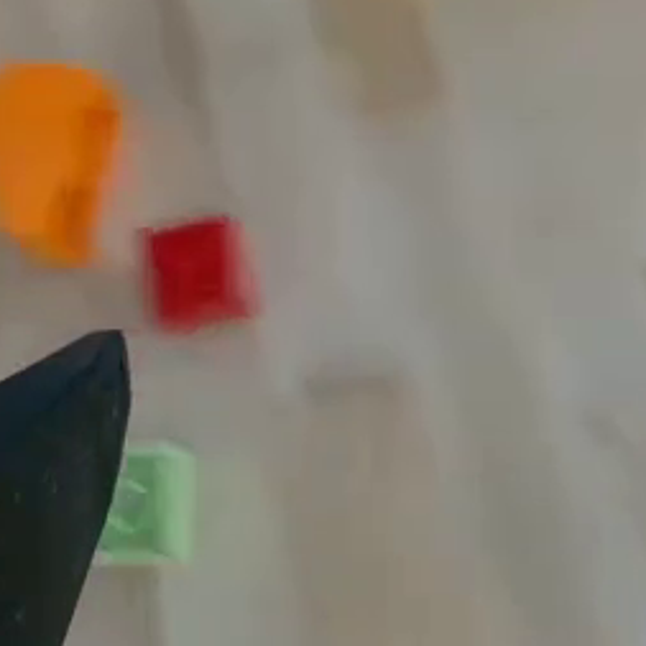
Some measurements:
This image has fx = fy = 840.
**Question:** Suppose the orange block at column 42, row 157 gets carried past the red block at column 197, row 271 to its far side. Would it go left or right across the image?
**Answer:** right

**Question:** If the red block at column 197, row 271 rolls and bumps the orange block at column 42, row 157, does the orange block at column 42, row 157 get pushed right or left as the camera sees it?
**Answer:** left

